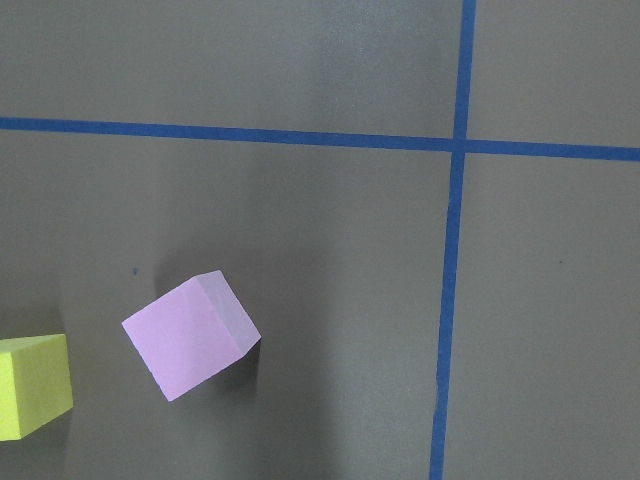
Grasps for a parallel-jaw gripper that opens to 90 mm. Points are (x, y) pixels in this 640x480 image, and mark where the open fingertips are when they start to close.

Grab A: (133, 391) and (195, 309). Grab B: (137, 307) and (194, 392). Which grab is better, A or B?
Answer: B

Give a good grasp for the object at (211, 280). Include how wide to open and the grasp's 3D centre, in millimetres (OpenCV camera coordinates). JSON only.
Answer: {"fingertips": [[162, 286], [229, 375]], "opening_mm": 82, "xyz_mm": [-91, 67, 337]}

